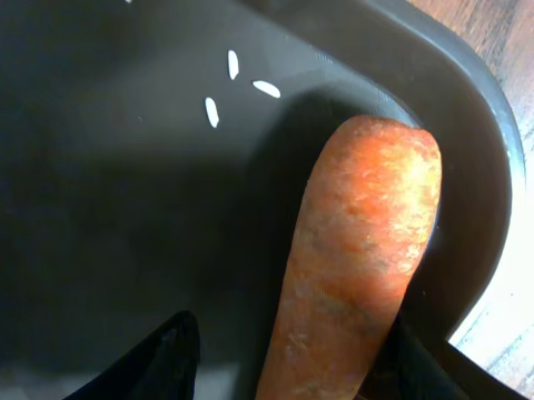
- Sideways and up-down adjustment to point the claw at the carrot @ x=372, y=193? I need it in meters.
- right by 0.017 metres / up by 0.042 metres
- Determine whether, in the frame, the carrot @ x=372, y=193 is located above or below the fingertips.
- above
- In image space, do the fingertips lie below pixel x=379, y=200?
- yes
